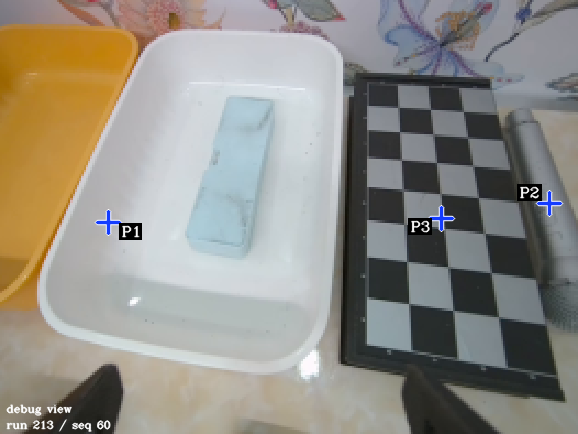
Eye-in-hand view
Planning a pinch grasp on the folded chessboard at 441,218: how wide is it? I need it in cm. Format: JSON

{"result_cm": 16.4}

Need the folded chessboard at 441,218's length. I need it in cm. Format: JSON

{"result_cm": 32.0}

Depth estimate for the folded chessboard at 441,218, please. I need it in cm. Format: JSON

{"result_cm": 28.4}

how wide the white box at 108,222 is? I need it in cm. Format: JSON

{"result_cm": 25.3}

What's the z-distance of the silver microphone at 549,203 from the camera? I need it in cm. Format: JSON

{"result_cm": 28.5}

